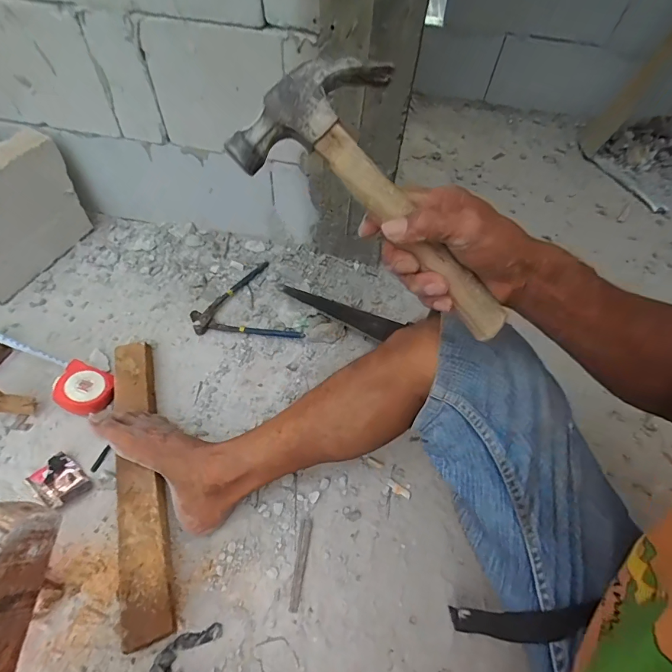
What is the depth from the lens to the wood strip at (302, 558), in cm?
49.3
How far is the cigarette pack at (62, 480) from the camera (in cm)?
53.7
